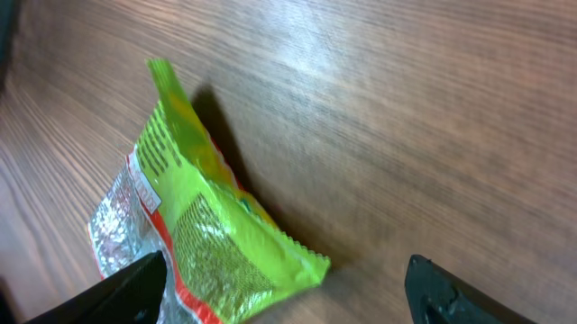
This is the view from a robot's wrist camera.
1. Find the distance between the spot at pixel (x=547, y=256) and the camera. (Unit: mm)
100 millimeters.
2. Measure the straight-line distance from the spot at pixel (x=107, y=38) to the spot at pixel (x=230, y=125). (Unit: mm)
151 millimeters.
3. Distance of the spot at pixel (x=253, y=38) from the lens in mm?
162 millimeters.
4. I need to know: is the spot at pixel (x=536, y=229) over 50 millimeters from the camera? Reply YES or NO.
YES.
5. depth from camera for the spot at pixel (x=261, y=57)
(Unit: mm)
160 millimeters.
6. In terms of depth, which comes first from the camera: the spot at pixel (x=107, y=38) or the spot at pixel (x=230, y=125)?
The spot at pixel (x=230, y=125).
